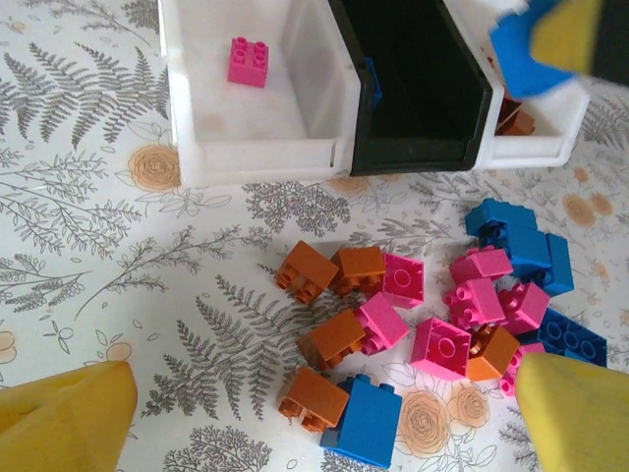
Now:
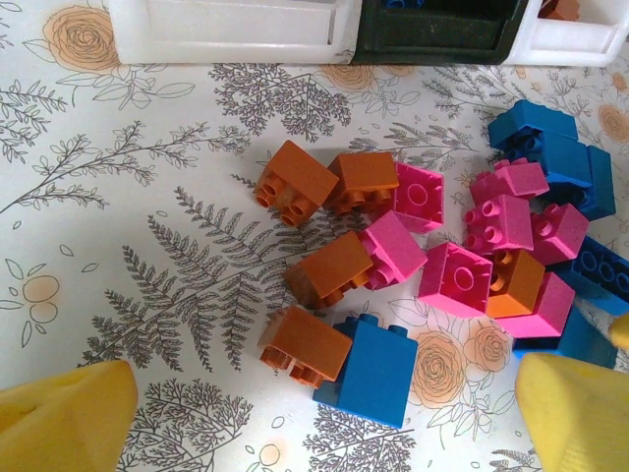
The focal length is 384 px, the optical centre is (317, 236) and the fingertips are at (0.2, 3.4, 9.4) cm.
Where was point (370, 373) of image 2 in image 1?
[364, 421]
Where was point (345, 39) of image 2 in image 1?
[343, 163]
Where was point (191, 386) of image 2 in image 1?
[224, 432]
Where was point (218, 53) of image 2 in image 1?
[251, 178]
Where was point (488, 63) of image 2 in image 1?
[460, 170]
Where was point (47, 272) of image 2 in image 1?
[124, 340]
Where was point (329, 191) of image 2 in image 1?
[332, 277]
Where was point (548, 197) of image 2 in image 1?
[518, 275]
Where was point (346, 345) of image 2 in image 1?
[344, 398]
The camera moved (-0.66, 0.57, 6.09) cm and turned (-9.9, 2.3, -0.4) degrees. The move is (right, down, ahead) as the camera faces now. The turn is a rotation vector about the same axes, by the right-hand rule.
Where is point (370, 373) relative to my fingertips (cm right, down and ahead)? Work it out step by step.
Match in image 1: (364, 421)
Lens distortion: small
Corrected for the turn = (364, 421) rotated by (9.9, -2.3, 0.4) degrees = (345, 345)
Disparity in y = 345 - 373 = -28 px
Pixels from centre = 345 - 236 = 109 px
Depth = (focal length · move down - pixels from centre · move ahead) / disparity = (384 · 0.57 - 109 · 6.09) / (-28) = (218.88 - 663.81) / (-28) = -444.93 / (-28) = 15.9 cm
Right of the camera = (x - centre x) · depth / focal length = (370 - 317) · 15.9 / 384 = 2.2 cm
Down from the camera = (y - centre y) · depth / focal length = (373 - 236) · 15.9 / 384 = 5.7 cm
Offset = (right, down, depth) - fingertips = (2.2, 5.7, 15.9) - (0.2, 3.4, 9.4) = (2.0, 2.3, 6.5) cm
Between the fingers? no
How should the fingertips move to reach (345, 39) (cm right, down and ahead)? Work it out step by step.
Match in image 1: (343, 163)
Lens distortion: small
Corrected for the turn = (343, 163) rotated by (9.9, -2.3, 0.4) degrees = (329, 92)
Disparity in y = 92 - 39 = 53 px
Pixels from centre = 92 - 236 = -144 px
Depth = (focal length · move down - pixels from centre · move ahead) / disparity = (384 · 0.57 - (-144) · 6.09) / 53 = (218.88 - (-876.96)) / 53 = 1095.84 / 53 = 20.7 cm
Right of the camera = (x - centre x) · depth / focal length = (345 - 317) · 20.7 / 384 = 1.5 cm
Down from the camera = (y - centre y) · depth / focal length = (39 - 236) · 20.7 / 384 = -10.6 cm
Offset = (right, down, depth) - fingertips = (1.5, -10.6, 20.7) - (0.2, 3.4, 9.4) = (1.3, -14.0, 11.3) cm
Between the fingers? no
